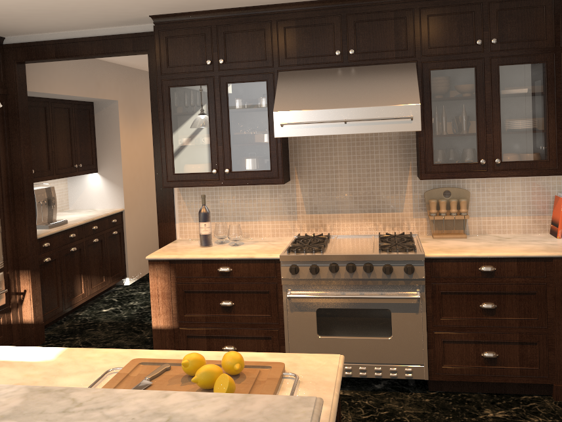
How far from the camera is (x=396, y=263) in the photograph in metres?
3.67

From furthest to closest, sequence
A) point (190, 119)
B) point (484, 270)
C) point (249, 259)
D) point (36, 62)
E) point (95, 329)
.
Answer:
point (95, 329)
point (36, 62)
point (190, 119)
point (249, 259)
point (484, 270)

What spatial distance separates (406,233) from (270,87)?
146 cm

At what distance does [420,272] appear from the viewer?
3.66 m

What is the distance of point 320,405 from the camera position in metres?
1.36

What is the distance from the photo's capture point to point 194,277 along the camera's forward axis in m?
3.97

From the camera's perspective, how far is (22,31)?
4408 millimetres

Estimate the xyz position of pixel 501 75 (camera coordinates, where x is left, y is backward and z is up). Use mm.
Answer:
(-1440, -3750, 883)

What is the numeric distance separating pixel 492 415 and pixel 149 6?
3.33 m

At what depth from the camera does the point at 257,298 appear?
3925 mm

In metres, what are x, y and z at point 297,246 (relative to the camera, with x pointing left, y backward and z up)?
(-0.11, -3.92, -0.24)

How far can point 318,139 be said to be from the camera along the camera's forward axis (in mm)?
4298

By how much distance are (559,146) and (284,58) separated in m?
1.89

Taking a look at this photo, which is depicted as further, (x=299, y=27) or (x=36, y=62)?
(x=36, y=62)

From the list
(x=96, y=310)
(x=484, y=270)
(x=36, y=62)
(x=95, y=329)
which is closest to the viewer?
(x=484, y=270)

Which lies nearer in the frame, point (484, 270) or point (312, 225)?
point (484, 270)

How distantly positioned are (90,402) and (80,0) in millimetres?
2867

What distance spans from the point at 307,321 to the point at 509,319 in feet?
4.10

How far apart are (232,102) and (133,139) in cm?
329

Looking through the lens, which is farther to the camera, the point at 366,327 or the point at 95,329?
the point at 95,329

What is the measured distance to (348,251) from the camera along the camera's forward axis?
3.82m

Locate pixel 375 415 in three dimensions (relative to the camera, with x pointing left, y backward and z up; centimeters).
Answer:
(-56, -358, -121)

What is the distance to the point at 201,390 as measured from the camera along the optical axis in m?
1.82
